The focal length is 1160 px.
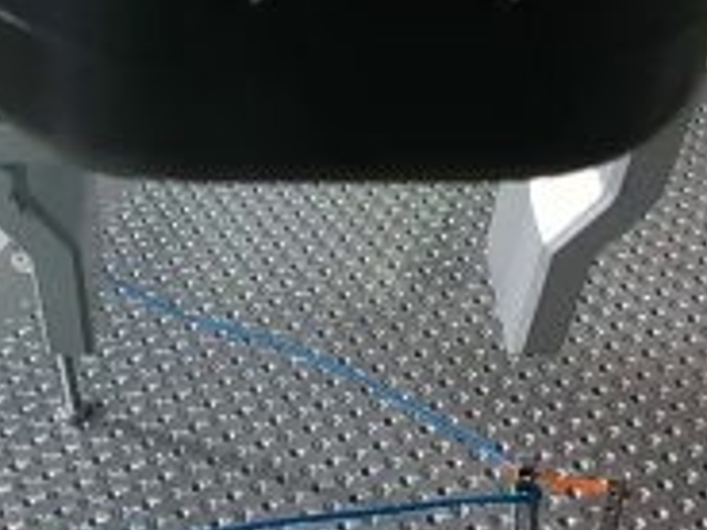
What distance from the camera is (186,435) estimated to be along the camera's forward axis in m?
0.635

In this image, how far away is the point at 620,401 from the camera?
65.8cm

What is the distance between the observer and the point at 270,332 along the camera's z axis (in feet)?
2.319

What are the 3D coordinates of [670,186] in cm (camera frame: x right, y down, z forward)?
(21.4, -5.4, 82.8)

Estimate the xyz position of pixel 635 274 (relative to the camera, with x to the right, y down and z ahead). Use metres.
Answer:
(0.172, 0.006, 0.748)

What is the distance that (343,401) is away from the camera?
2.154ft

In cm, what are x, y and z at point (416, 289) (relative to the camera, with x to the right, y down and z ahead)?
(3.9, 1.6, 73.9)

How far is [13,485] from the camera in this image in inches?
23.80

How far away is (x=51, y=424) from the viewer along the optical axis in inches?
25.29

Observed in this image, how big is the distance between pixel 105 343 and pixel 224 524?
164 millimetres

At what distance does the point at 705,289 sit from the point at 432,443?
0.699 feet

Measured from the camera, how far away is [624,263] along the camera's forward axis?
2.487 feet

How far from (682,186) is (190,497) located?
0.419 meters

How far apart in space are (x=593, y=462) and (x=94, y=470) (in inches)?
10.26

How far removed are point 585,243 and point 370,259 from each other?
24.20 inches

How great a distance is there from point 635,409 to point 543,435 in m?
0.055

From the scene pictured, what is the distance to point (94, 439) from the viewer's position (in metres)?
0.631

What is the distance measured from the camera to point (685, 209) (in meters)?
0.807
